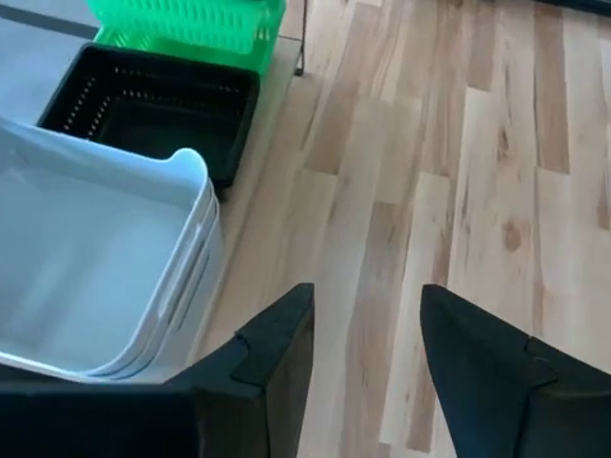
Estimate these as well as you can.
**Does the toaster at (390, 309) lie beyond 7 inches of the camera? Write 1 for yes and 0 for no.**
I don't see the toaster anywhere in the frame.

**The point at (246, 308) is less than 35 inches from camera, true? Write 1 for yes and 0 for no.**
1

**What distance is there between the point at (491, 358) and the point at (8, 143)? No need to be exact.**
15 inches.

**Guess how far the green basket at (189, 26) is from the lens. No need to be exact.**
16 inches.

